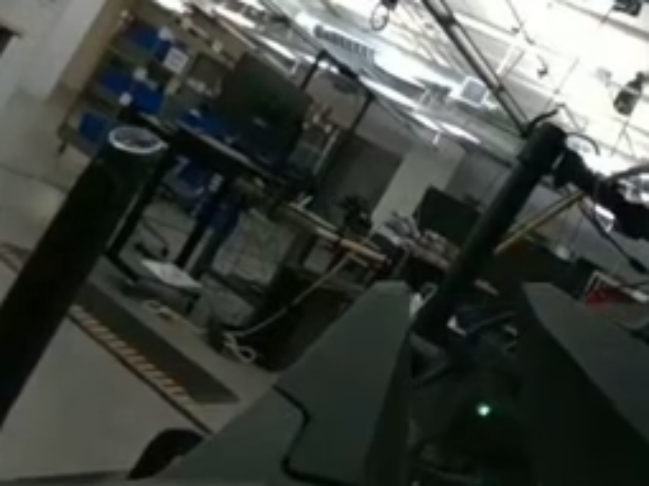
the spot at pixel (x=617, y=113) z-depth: 5.00 meters
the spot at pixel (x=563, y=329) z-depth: 0.09 meters
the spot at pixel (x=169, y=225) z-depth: 5.40 meters
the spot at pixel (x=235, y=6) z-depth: 5.60 meters
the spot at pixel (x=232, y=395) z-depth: 3.88 meters
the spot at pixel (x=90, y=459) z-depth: 2.70 meters
